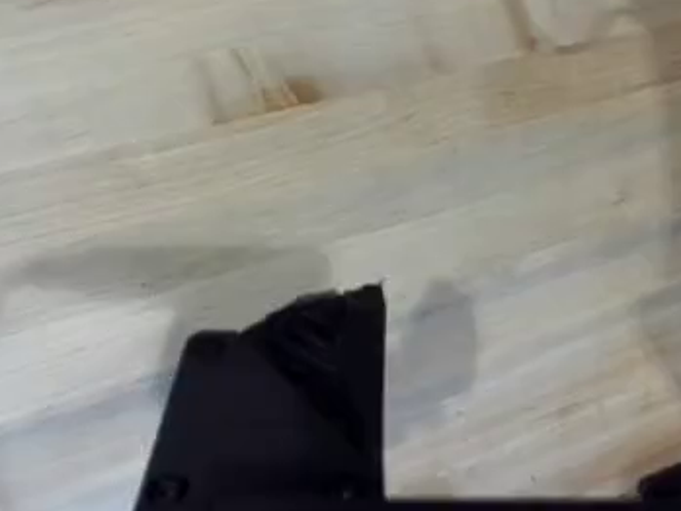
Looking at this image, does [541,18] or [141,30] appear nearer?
[141,30]

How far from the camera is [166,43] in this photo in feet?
1.47

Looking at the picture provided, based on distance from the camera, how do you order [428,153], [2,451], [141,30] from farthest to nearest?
1. [428,153]
2. [141,30]
3. [2,451]

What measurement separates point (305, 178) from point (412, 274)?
0.312 ft

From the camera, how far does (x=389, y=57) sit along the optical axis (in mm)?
477

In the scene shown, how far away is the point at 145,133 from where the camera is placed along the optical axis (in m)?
0.44

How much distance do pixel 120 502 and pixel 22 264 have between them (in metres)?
0.15

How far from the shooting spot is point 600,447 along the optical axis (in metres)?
0.49

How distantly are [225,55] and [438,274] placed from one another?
0.20 m

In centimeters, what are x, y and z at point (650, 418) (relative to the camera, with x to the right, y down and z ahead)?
(22.6, 11.9, 50.5)

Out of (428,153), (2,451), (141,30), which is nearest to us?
(2,451)

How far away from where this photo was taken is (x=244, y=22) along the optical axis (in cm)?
45.8

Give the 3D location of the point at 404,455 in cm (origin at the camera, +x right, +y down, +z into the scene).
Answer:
(4.3, 13.1, 46.4)

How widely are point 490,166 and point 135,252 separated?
241 mm

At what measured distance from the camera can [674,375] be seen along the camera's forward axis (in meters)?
0.51

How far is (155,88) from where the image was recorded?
17.46 inches

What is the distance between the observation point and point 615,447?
498 mm

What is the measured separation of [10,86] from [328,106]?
0.19 metres

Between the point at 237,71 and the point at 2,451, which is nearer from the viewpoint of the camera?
the point at 2,451

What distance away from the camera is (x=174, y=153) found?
44.4 centimetres

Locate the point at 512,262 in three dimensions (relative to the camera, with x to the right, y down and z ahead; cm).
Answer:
(12.0, 0.5, 48.8)

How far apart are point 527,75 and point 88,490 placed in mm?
392

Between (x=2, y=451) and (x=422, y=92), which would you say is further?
(x=422, y=92)
